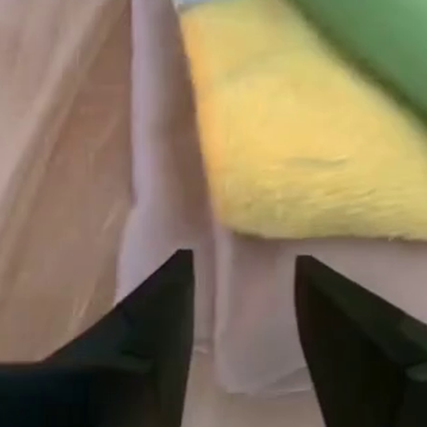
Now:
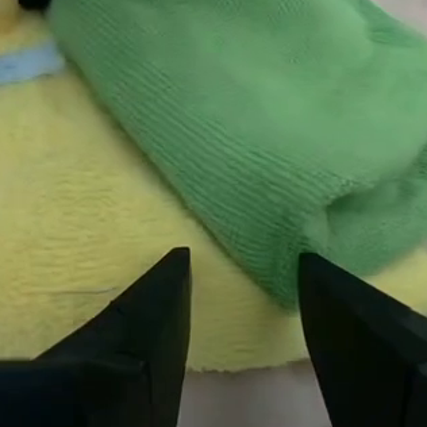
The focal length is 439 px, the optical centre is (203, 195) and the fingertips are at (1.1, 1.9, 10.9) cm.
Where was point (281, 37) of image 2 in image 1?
out of view
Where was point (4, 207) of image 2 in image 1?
[248, 90]
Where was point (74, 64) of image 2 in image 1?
out of view
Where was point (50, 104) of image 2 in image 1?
[265, 12]
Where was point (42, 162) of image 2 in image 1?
[270, 58]
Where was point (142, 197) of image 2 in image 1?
[358, 92]
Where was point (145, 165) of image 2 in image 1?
[358, 64]
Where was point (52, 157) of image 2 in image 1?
[277, 54]
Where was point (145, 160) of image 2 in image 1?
[354, 60]
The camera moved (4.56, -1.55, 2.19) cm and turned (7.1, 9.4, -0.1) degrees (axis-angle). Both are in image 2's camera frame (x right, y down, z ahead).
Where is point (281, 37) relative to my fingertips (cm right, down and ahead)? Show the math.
Match in image 1: out of view, so can't triangulate
Estimated depth ≈ 14.0 cm
Right of the camera = (x − centre x) × depth / focal length = (281 − 203) × 14.0 / 439 = 2.5 cm
Down from the camera = (y − centre y) × depth / focal length = (37 − 195) × 14.0 / 439 = -5.0 cm
Offset = (right, down, depth) − fingertips = (2.5, -5.0, 14.0) − (1.1, 1.9, 10.9) = (1.4, -6.9, 3.1) cm
Would the fingertips close on that exact spot? no
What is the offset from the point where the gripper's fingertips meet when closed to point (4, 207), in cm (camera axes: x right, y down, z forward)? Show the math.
Match in image 1: (248, 90)
Lens distortion: small
Corrected for the turn = (248, 90) rotated by (-7.1, -9.4, 0.1) degrees = (176, 147)
Parallax in x = 176 − 4 = 172 px
Pixels from centre = 176 − 203 = -27 px
Depth = (focal length × move right − pixels from centre × move ahead) / parallax = (439 × 4.56 − (-27) × 2.19) / 172 = (2001.84 − (-59.13)) / 172 = 2060.97 / 172 = 12.0 cm
Right of the camera = (x − centre x) × depth / focal length = (4 − 203) × 12.0 / 439 = -5.4 cm
Down from the camera = (y − centre y) × depth / focal length = (207 − 195) × 12.0 / 439 = 0.3 cm
Offset = (right, down, depth) − fingertips = (-5.4, 0.3, 12.0) − (1.1, 1.9, 10.9) = (-6.5, -1.6, 1.1) cm
Would the fingertips close on that exact spot? no
